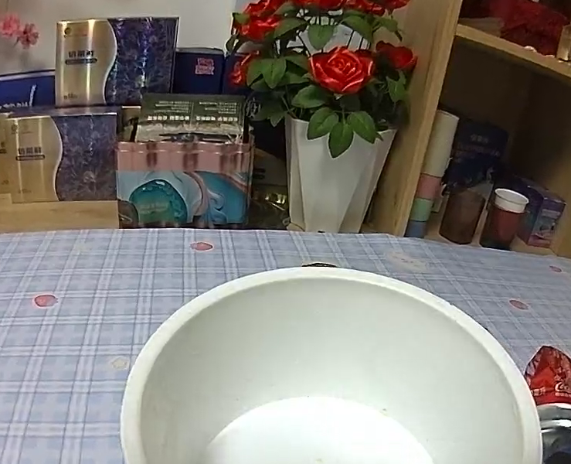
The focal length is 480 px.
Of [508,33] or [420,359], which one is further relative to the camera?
[508,33]

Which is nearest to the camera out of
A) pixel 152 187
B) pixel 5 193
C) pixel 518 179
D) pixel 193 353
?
pixel 193 353

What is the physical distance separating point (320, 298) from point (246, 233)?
57.2 cm

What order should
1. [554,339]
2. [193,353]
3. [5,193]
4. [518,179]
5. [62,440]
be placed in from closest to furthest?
[193,353] < [62,440] < [554,339] < [5,193] < [518,179]

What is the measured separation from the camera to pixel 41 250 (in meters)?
0.588

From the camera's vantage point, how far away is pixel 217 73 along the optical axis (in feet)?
2.838

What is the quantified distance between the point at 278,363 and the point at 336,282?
0.029 meters

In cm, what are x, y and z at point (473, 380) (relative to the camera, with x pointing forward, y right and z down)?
(10.8, 4.7, 3.6)

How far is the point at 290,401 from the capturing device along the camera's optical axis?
13.6 cm

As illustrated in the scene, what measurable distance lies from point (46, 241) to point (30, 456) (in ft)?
1.240

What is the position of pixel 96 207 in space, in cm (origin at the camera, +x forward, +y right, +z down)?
(79.9, -33.1, -5.5)

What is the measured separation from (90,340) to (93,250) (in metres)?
0.192

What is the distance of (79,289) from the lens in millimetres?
512

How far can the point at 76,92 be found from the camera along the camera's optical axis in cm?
77.5

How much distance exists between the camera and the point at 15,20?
2.440 ft

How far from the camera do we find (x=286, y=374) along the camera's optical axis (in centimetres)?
13.3

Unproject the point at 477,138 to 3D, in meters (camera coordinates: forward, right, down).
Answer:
(1.008, 0.425, -0.227)

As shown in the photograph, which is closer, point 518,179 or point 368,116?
point 368,116

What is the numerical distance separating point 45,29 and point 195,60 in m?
0.362

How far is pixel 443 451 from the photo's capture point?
0.114 meters

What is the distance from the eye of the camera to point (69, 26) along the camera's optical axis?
716 millimetres

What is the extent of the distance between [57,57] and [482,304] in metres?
0.796

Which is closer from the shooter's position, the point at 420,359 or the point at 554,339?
the point at 420,359
